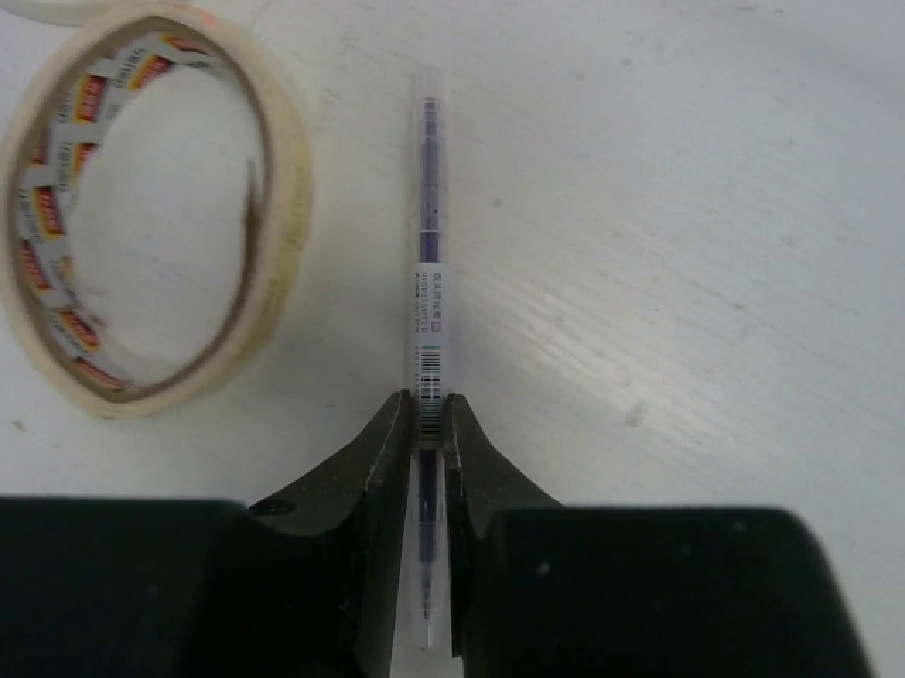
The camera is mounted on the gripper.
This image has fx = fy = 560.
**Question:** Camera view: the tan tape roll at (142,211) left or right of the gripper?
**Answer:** The tan tape roll at (142,211)? left.

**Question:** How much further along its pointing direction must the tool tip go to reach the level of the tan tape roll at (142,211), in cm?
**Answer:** Close to 4.2 cm.

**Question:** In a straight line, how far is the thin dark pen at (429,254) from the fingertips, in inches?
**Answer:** Approximately 1.6 in.

